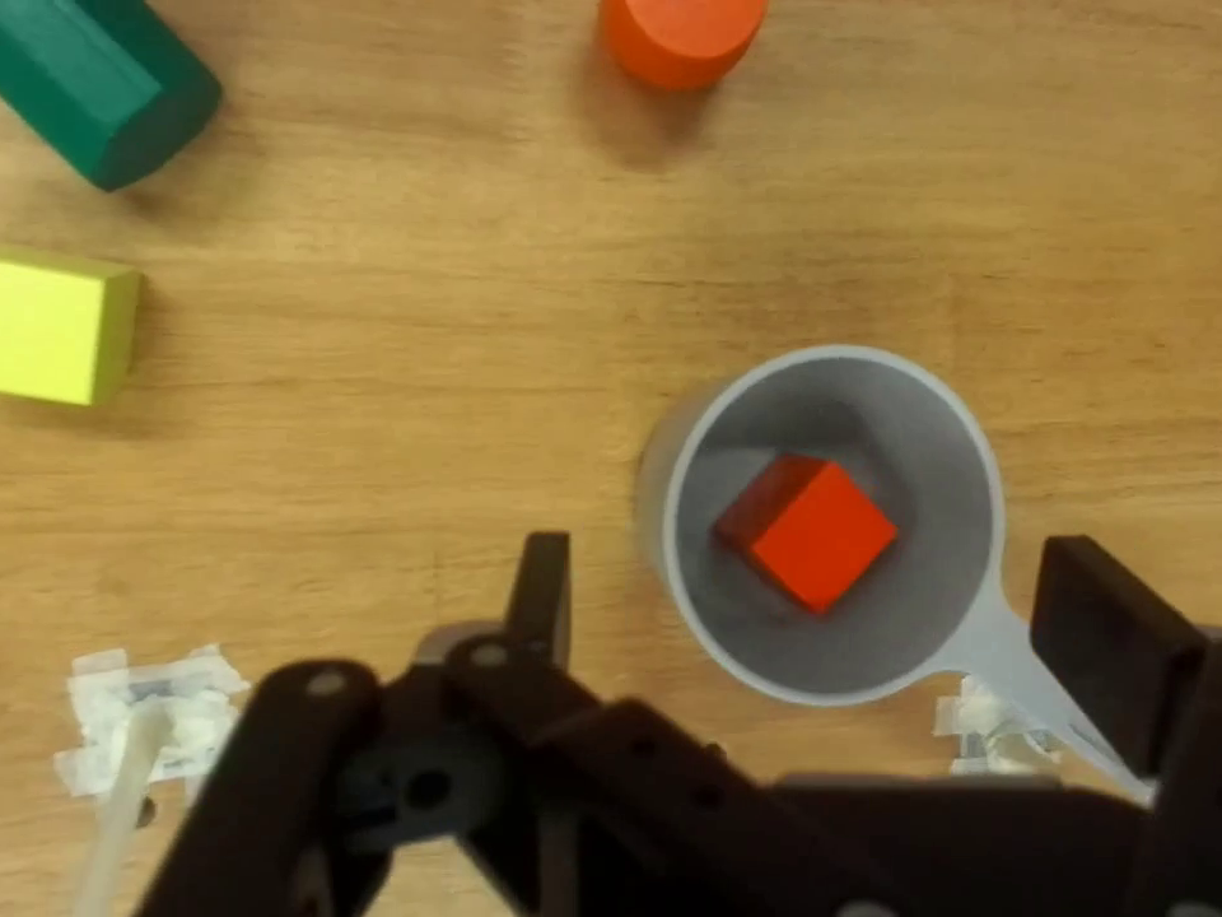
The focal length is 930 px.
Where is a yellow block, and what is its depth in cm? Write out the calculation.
Position in the image: (12, 325)
Opposite edges: (16, 396), (38, 252)
Span in the image = sqrt((38 - 16)^2 + (396 - 252)^2) = 146 px
Actual span ≈ 3.3 cm
Distance from the camera = focal length * actual span / span in the image = 930 * 3.3 / 146 = 21.0 cm
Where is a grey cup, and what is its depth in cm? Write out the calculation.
Position in the image: (937, 576)
Opposite edges: (736, 677), (1002, 555)
Span in the image = sqrt((1002 - 736)^2 + (677 - 555)^2) = 293 px
Actual span ≈ 7.3 cm
Distance from the camera = focal length * actual span / span in the image = 930 * 7.3 / 293 = 23.2 cm
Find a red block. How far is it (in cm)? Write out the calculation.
Position in the image: (826, 538)
Opposite edges: (754, 482), (862, 576)
Span in the image = sqrt((862 - 754)^2 + (576 - 482)^2) = 143 px
Actual span ≈ 4.0 cm
Distance from the camera = focal length * actual span / span in the image = 930 * 4.0 / 143 = 26.0 cm
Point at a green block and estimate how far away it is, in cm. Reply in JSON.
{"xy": [93, 93], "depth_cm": 19.5}
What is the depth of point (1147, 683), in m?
0.130
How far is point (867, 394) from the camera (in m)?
0.244
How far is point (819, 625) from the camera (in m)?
0.261
